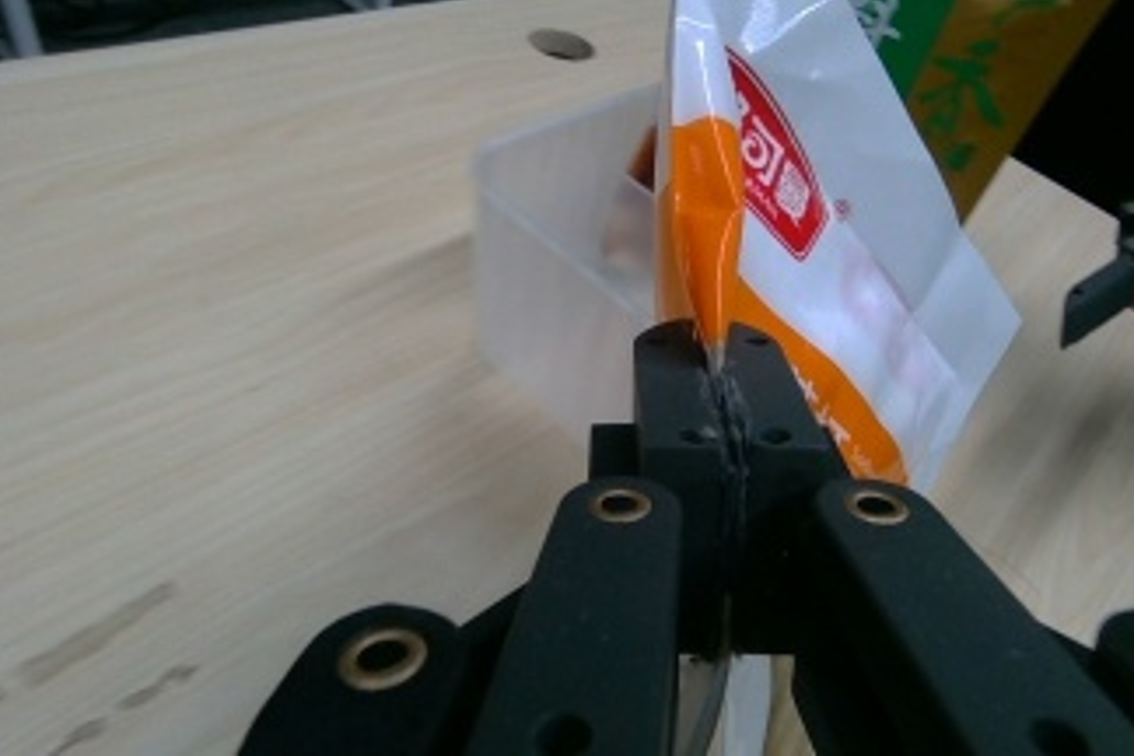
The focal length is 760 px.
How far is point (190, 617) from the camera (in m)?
0.226
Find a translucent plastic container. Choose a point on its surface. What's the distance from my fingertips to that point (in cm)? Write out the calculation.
Where the fingertips would meet: pixel (698, 386), depth ~ 11.4 cm
Translucent plastic container: pixel (565, 292), depth ~ 25.2 cm
Forward = object depth - fingertip depth = 25.2 - 11.4 = 13.8 cm
Right of the fingertips ~ -3.2 cm
Down from the fingertips ~ -2.2 cm
Straight-line distance = sqrt(forward**2 + right**2 + down**2) = sqrt(13.8**2 + (-3.2)**2 + (-2.2)**2) = 14.3 cm
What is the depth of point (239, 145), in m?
0.384
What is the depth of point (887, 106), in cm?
16.3
